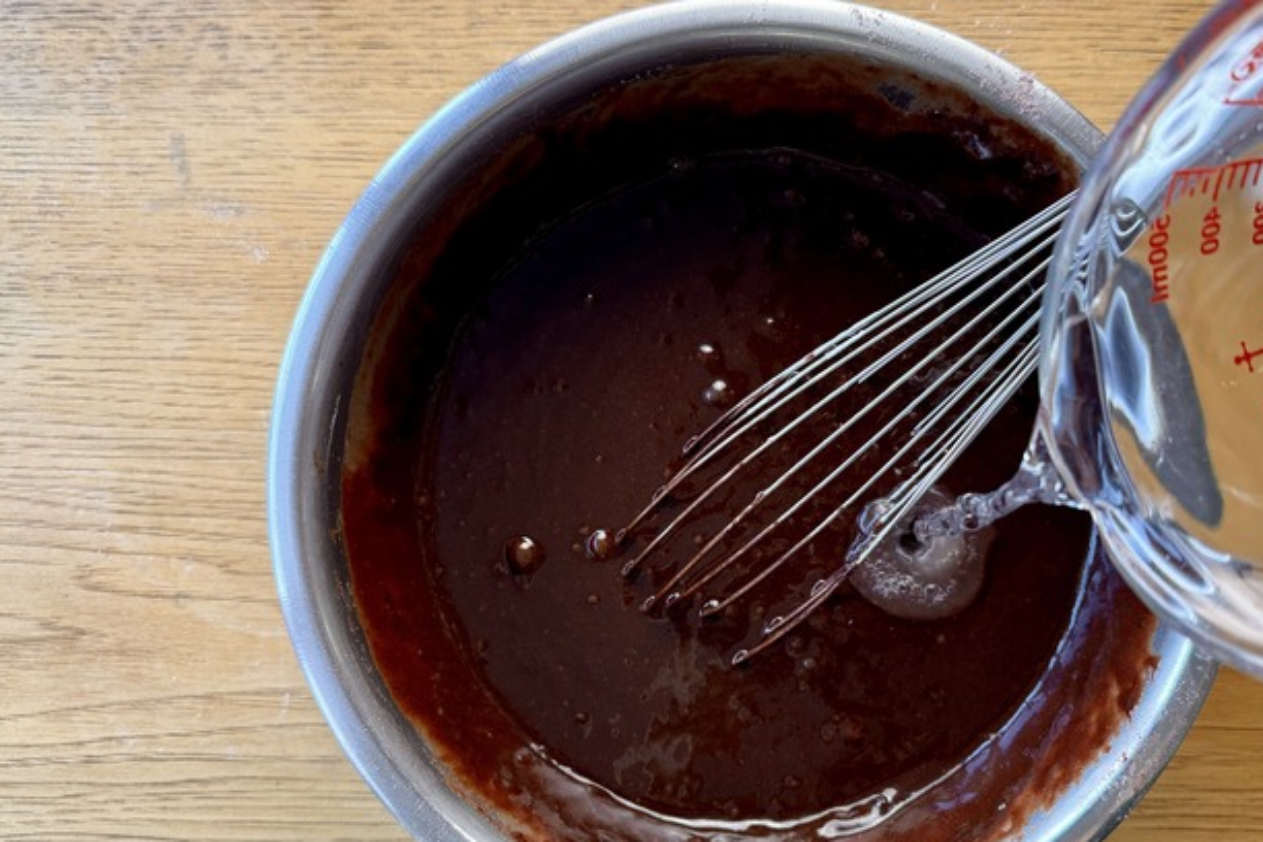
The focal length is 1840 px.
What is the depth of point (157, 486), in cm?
45.9
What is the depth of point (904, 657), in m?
0.456
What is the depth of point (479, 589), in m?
0.458
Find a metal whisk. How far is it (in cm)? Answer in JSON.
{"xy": [851, 432], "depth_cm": 45.7}
